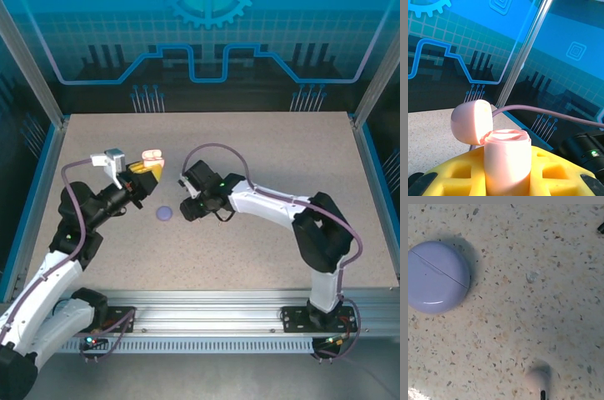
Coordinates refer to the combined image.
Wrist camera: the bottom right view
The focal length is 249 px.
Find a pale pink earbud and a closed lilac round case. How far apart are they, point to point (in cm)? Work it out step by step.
Pale pink earbud: pixel (538, 392), depth ≈ 15.9 cm
Closed lilac round case: pixel (434, 275), depth ≈ 16.0 cm
Difference in the image plane ≈ 10.1 cm
Depth difference = 16.0 − 15.9 = 0.1 cm
Total distance = √(difference in the image plane² + depth difference²) = √(10.1² + 0.1²) = 10.1 cm
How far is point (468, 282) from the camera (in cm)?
16.6
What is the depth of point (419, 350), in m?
0.18
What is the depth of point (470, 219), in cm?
17.8
